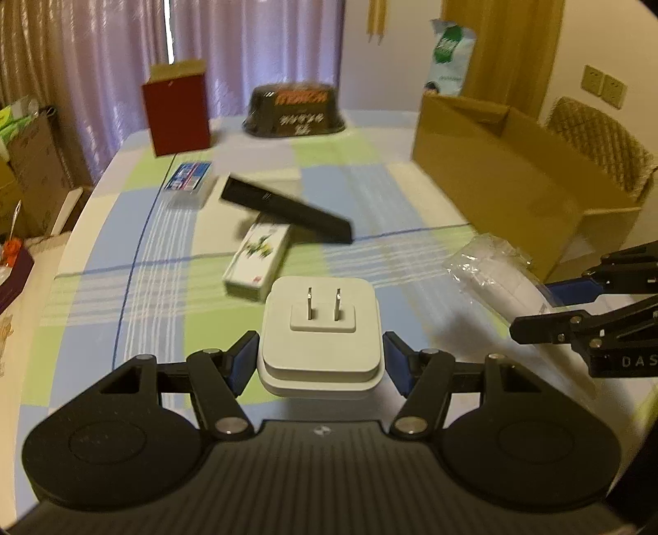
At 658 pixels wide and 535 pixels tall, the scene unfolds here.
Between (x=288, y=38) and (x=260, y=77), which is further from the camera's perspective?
(x=260, y=77)

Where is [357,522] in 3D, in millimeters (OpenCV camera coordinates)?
(6, 41, 35)

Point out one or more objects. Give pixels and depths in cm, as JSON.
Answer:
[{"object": "black remote", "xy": [288, 208], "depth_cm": 31.5}, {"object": "white box", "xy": [257, 259], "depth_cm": 28.2}, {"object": "desk", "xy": [103, 288], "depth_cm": 27.4}, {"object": "white plug adapter", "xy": [321, 333], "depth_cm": 13.2}]

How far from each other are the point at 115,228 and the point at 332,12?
1.35m

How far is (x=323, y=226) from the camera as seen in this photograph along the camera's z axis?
1.069ft

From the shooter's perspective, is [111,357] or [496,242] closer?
[496,242]

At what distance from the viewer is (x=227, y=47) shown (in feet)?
3.65

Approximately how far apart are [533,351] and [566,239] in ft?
0.38

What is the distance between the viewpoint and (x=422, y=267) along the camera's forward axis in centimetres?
32.3

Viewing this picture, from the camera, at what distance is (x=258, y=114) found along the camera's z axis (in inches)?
20.30

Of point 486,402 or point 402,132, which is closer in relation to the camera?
point 486,402

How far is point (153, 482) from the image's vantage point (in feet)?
0.13

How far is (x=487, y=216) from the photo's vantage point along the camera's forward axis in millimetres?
344

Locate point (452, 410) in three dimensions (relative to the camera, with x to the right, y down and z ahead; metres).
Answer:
(0.102, 0.115, 0.206)

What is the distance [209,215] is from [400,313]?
25.8cm

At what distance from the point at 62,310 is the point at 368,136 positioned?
584 mm

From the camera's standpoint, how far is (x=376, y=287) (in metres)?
0.30

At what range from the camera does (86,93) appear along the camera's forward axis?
3.182 ft
